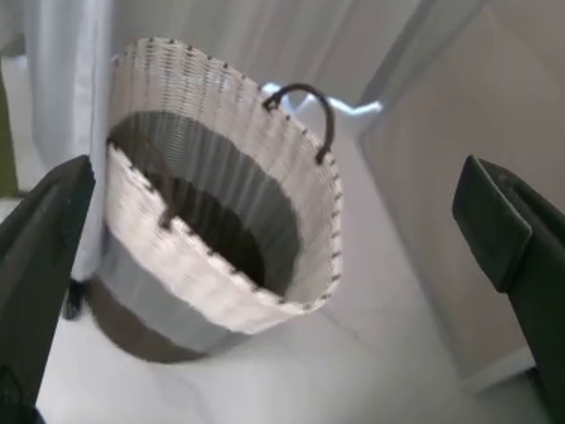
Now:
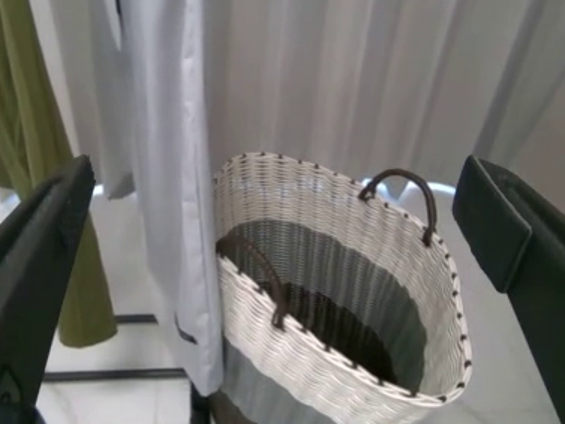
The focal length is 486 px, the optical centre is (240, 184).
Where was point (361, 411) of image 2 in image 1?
[232, 311]
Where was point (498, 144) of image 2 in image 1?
[397, 72]
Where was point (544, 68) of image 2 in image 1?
[456, 6]
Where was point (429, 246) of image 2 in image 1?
[320, 165]
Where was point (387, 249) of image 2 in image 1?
[280, 161]
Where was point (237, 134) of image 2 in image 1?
[145, 12]
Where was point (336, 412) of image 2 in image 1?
[208, 309]
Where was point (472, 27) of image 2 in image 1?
out of view
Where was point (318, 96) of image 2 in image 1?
out of view
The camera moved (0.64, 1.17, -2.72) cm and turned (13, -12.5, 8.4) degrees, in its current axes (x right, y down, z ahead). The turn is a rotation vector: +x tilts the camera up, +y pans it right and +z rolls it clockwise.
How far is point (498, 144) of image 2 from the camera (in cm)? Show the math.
In image 1: (397, 72)
Lens distortion: small
Corrected for the turn = (397, 72) rotated by (-13, 12.5, -8.4) degrees = (506, 148)
Disparity in x = 506 - 498 = 8 px, too small to triangulate
Estimated depth: about 155.2 cm
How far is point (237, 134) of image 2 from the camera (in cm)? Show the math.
In image 1: (145, 12)
Lens distortion: small
Corrected for the turn = (145, 12) rotated by (-13, 12.5, -8.4) degrees = (240, 138)
Disparity in y = 138 - 134 = 4 px, too small to triangulate
Estimated depth: about 144.6 cm
